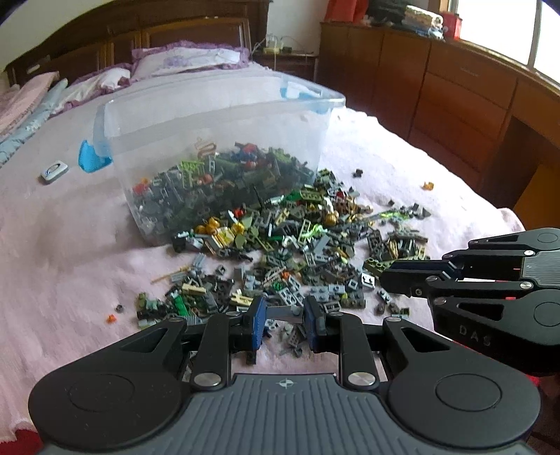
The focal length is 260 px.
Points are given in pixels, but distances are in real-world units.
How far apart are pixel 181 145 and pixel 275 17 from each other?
2047 millimetres

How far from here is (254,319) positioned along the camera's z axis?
0.110 meters

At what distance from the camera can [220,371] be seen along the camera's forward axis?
2.48 inches

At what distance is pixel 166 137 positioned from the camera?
0.189 meters

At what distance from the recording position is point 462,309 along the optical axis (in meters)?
0.112

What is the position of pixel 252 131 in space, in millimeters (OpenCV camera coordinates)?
(-34, -108, 244)

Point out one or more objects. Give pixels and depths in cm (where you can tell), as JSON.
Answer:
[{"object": "small white gadget", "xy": [53, 170]}, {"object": "pale pink blanket", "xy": [70, 245], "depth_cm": 25.5}, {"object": "wooden cabinets", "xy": [438, 88], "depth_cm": 99.0}, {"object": "clear plastic bin", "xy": [210, 116]}]

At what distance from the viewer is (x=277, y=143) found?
0.901ft

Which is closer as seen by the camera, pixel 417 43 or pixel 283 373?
pixel 283 373

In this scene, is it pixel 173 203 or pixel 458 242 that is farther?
pixel 458 242

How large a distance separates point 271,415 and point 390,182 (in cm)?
40.4

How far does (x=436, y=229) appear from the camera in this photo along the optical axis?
31.4cm

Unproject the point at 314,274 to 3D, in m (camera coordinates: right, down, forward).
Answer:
(0.027, 0.034, 0.255)

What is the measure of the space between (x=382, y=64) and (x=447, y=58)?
0.487 metres

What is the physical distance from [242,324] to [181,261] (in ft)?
0.575

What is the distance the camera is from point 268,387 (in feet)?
0.185

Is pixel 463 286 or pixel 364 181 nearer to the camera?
pixel 463 286

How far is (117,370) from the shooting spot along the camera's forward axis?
0.177 ft
